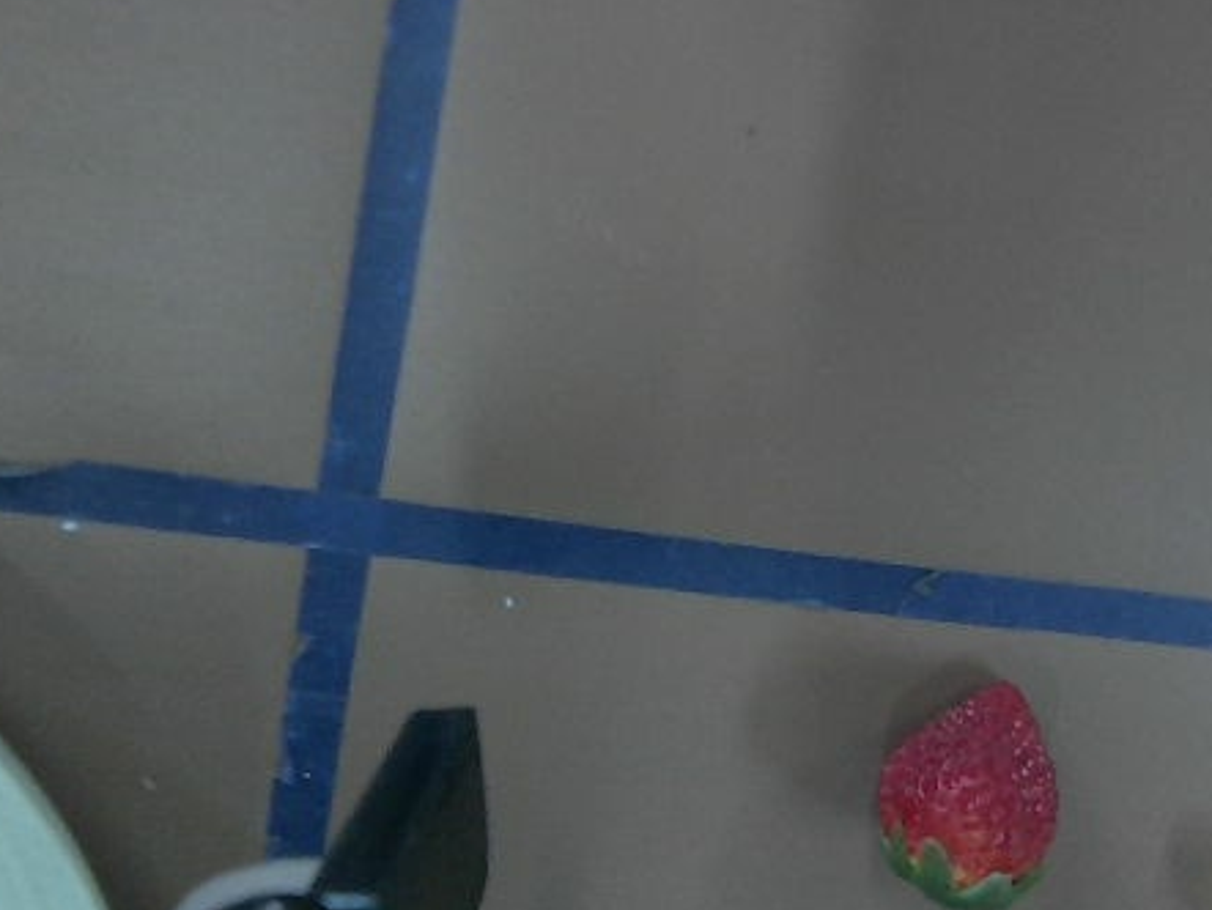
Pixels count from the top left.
Find the depth of the strawberry located at [963, 796].
(A) 33 cm
(B) 51 cm
(C) 21 cm
(D) 78 cm
Answer: (C)
Is the strawberry located at [963, 796] more than 5 cm in width?
(A) No
(B) Yes
Answer: (A)
